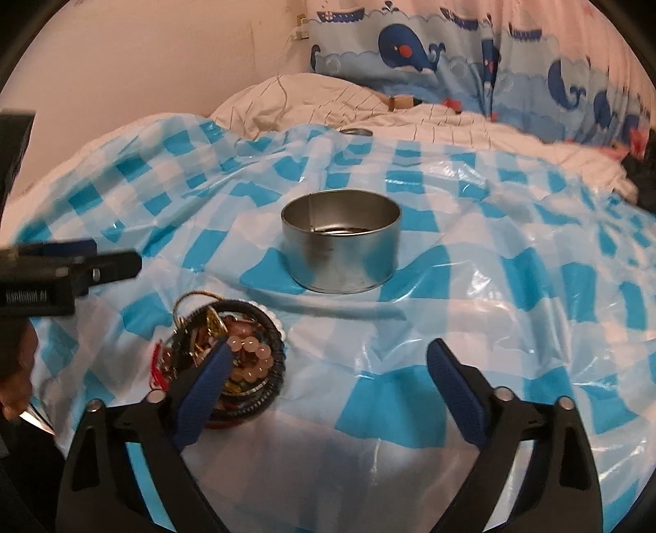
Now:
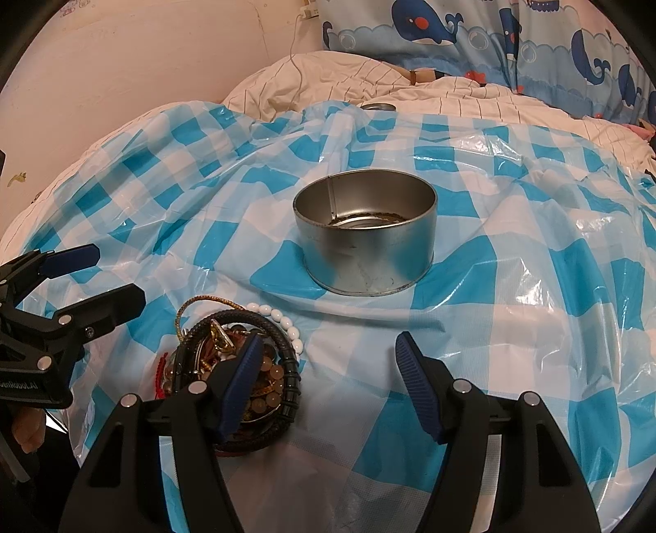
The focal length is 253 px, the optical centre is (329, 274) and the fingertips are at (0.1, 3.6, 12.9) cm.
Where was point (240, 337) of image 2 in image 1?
[232, 323]
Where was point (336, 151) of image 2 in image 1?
[315, 172]
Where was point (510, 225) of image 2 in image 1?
[466, 237]
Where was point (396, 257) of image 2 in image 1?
[366, 261]
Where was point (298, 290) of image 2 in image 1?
[281, 288]
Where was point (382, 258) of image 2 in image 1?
[355, 261]
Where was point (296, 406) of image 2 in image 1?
[282, 379]
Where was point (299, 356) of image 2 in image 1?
[283, 341]
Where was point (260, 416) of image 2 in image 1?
[249, 388]
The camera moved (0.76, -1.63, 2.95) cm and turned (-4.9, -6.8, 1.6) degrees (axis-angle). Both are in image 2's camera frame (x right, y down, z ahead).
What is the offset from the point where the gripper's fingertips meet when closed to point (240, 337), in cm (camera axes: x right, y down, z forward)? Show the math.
Same point in image 1: (232, 323)
Lens distortion: small
Corrected for the turn = (232, 323) rotated by (4.9, 6.8, -1.6) degrees = (267, 302)
Shift in y = 302 - 337 = -35 px
Pixels from centre = 302 - 274 = 28 px
Depth = (focal length * move down - pixels from centre * move ahead) / shift = (253 * (-1.63) - 28 * 2.95) / (-35) = (-412.39 - 82.6) / (-35) = -494.99 / (-35) = 14.1 cm
Right of the camera ≈ -5.3 cm
Down from the camera ≈ 3.7 cm
Offset = (right, down, depth) - fingertips = (-5.3, 3.7, 14.1) - (0.1, 3.6, 12.9) = (-5.4, 0.1, 1.2) cm
Between the fingers? no
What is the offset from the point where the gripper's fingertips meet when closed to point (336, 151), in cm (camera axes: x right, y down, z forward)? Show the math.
Same point in image 1: (315, 172)
Lens distortion: small
Corrected for the turn = (315, 172) rotated by (4.9, 6.8, -1.6) degrees = (342, 146)
Shift in x = 342 - 336 = 6 px, too small to triangulate
Estimated depth ≈ 30.2 cm
Right of the camera ≈ 1.0 cm
Down from the camera ≈ -16.1 cm
Offset = (right, down, depth) - fingertips = (1.0, -16.1, 30.2) - (0.1, 3.6, 12.9) = (0.9, -19.7, 17.3) cm
Between the fingers? no
